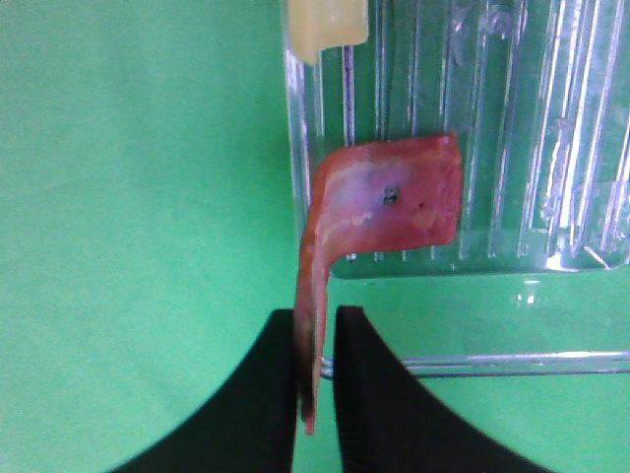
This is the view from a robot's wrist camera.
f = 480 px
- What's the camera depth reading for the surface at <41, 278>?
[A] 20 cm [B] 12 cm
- [A] 20 cm
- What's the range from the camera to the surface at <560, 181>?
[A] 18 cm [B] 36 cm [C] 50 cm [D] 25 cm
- [A] 18 cm
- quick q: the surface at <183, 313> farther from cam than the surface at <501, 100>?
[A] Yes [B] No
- [A] Yes
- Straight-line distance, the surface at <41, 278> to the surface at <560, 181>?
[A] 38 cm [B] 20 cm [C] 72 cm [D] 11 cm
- [B] 20 cm
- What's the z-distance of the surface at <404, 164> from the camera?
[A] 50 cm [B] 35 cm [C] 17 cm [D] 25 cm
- [C] 17 cm
